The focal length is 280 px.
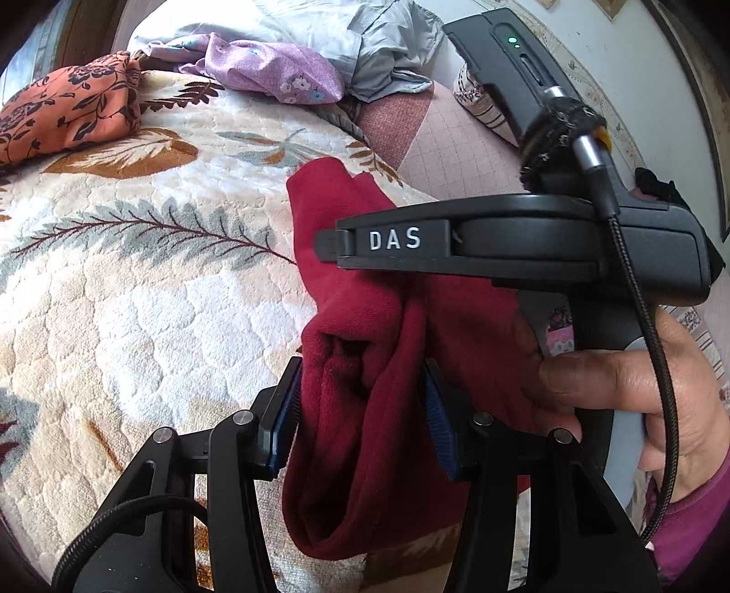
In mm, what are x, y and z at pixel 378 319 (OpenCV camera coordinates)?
(6, 8, 103)

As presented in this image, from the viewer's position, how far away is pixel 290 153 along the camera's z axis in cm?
30.4

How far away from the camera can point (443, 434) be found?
0.08 m

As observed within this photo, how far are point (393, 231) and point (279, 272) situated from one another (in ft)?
0.43

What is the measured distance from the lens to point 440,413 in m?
0.08

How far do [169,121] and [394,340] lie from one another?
13.83 inches

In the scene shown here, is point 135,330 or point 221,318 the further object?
point 221,318

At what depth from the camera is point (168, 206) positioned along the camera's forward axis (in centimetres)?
17.6

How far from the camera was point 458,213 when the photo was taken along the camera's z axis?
73mm

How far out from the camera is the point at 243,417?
0.08m

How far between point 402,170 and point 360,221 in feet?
1.39

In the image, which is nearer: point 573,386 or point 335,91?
point 573,386

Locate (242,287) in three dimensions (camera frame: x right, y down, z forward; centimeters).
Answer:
(-7.9, -0.8, 17.6)

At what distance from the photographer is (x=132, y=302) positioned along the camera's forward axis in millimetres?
127

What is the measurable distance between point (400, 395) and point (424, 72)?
2.122 feet

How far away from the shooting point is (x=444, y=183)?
479 millimetres

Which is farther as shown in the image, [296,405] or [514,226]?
[296,405]
